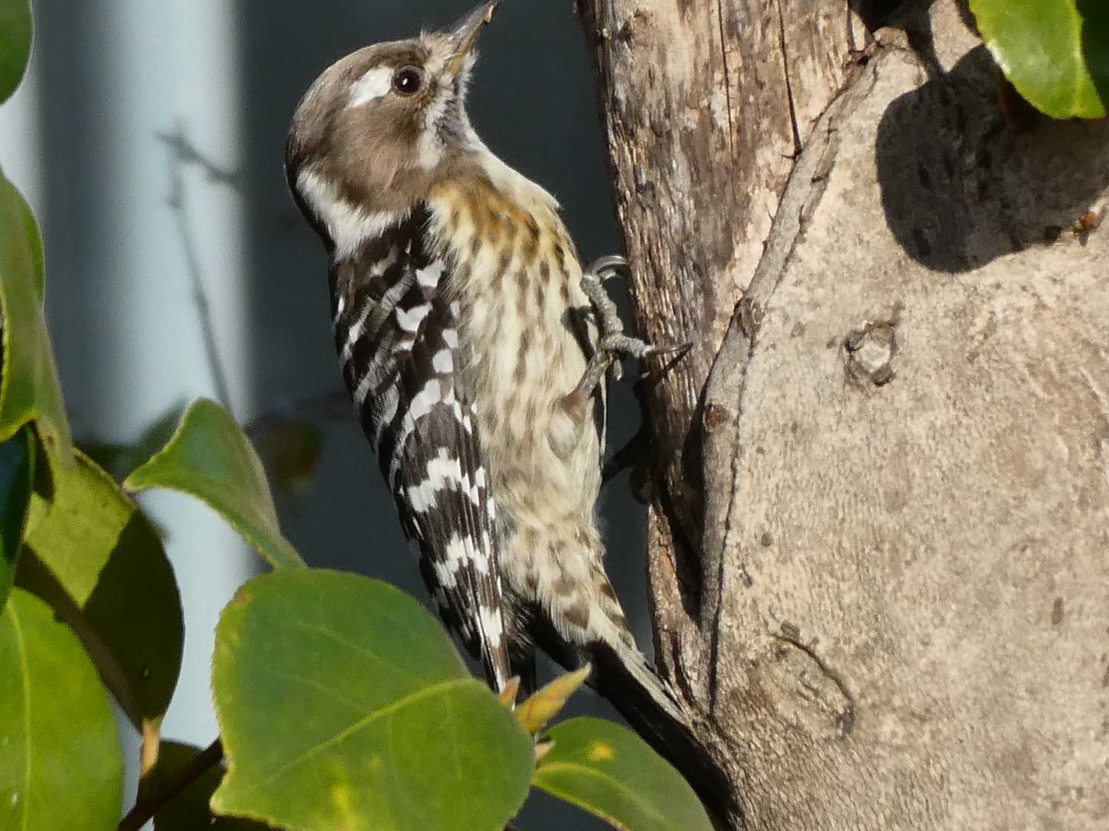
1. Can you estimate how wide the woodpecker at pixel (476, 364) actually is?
about 4 centimetres
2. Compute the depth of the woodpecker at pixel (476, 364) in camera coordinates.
about 33 centimetres
